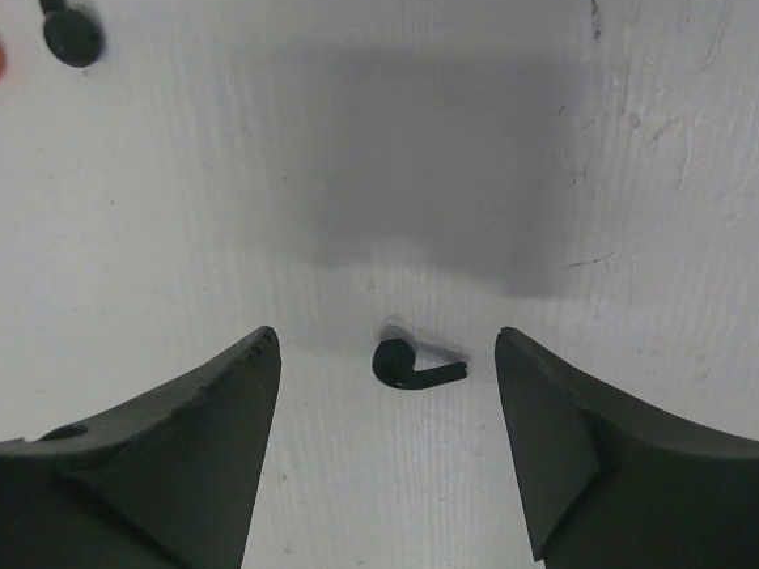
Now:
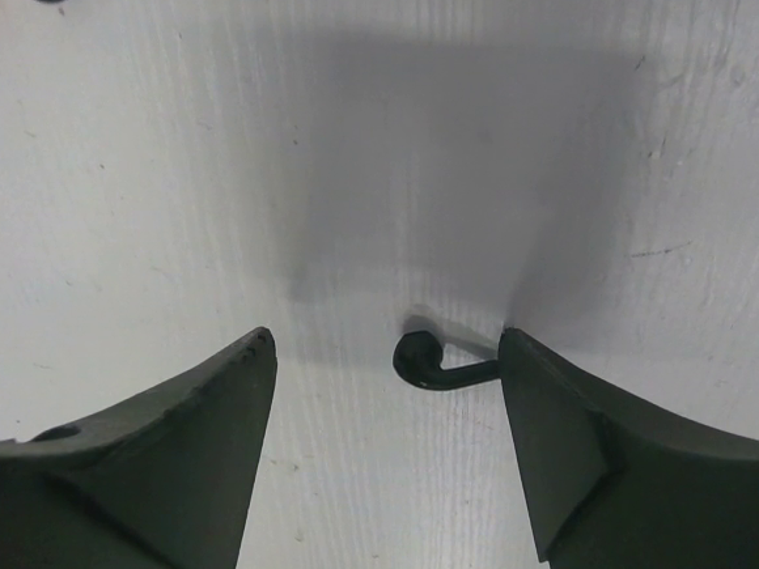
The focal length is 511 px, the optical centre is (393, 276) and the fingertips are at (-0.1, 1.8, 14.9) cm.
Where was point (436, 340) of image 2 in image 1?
[409, 346]
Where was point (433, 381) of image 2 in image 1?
[408, 382]
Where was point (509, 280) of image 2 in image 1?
[469, 290]
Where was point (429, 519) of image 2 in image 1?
[409, 520]
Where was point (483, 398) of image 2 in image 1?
[452, 397]
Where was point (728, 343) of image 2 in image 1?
[652, 337]
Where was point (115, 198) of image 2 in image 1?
[123, 230]
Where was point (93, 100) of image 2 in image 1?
[108, 145]
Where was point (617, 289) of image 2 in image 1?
[558, 294]
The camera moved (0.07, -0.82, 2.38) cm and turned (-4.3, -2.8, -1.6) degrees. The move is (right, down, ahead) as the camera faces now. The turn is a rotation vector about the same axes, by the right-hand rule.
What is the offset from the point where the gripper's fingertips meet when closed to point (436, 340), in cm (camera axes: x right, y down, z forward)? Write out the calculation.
Match in image 1: (409, 346)
Lens distortion: small
Corrected for the turn = (409, 346) rotated by (4.3, 2.8, 1.6) degrees = (432, 308)
Shift in y = 308 - 340 = -32 px
Pixels from centre = 308 - 276 = 32 px
Depth = (focal length · move down - pixels from centre · move ahead) / shift = (511 · (-0.82) - 32 · 2.38) / (-32) = (-419.02 - 76.16) / (-32) = -495.18 / (-32) = 15.5 cm
Right of the camera = (x - centre x) · depth / focal length = (436 - 393) · 15.5 / 511 = 1.3 cm
Down from the camera = (y - centre y) · depth / focal length = (340 - 276) · 15.5 / 511 = 1.9 cm
Offset = (right, down, depth) - fingertips = (1.3, 1.9, 15.5) - (-0.1, 1.8, 14.9) = (1.4, 0.1, 0.6) cm
Between the fingers? yes
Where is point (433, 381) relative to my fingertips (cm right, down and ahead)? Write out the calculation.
Match in image 1: (408, 382)
Lens distortion: small
Corrected for the turn = (408, 382) rotated by (4.3, 2.8, 1.6) degrees = (430, 343)
Shift in y = 343 - 381 = -38 px
Pixels from centre = 343 - 276 = 67 px
Depth = (focal length · move down - pixels from centre · move ahead) / shift = (511 · (-0.82) - 67 · 2.38) / (-38) = (-419.02 - 159.46) / (-38) = -578.48 / (-38) = 15.2 cm
Right of the camera = (x - centre x) · depth / focal length = (433 - 393) · 15.2 / 511 = 1.2 cm
Down from the camera = (y - centre y) · depth / focal length = (381 - 276) · 15.2 / 511 = 3.1 cm
Offset = (right, down, depth) - fingertips = (1.2, 3.1, 15.2) - (-0.1, 1.8, 14.9) = (1.3, 1.3, 0.3) cm
Between the fingers? maybe
